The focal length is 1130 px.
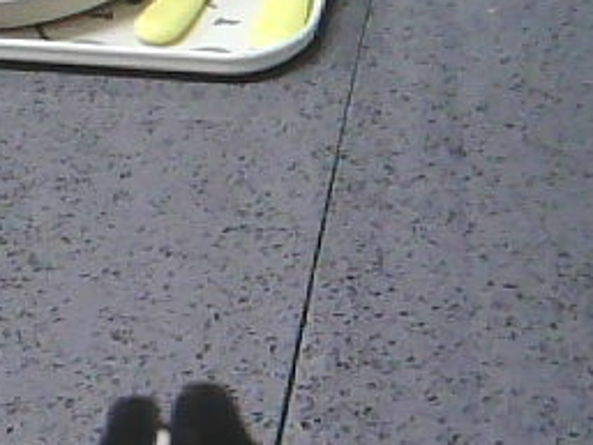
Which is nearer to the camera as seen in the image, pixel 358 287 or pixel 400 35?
pixel 358 287

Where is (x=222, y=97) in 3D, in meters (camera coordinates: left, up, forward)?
(0.029, 0.050, 0.453)

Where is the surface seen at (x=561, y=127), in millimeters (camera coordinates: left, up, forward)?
(-96, 35, 429)

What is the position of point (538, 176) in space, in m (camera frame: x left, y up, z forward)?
(-0.083, 0.016, 0.409)

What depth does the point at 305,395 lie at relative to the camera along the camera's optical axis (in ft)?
1.105

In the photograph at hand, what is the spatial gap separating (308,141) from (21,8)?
139mm

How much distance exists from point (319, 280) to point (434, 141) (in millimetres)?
84

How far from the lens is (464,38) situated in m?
0.477

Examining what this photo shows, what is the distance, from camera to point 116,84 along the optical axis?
1.521 feet

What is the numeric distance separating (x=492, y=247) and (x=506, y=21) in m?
0.140

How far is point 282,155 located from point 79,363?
0.390ft

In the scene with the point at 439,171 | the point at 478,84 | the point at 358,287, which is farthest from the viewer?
the point at 478,84

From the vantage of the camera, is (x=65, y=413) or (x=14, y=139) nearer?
(x=65, y=413)

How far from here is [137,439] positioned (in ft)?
0.331

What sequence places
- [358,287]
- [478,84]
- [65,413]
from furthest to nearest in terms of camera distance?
[478,84] → [358,287] → [65,413]

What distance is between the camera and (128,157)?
42.5cm

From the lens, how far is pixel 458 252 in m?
0.380

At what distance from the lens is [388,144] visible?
0.425 metres

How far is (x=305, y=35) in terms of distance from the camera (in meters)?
0.457

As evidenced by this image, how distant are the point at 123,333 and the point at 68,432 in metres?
0.040

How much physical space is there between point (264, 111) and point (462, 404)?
0.156 m

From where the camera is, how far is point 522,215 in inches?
15.48
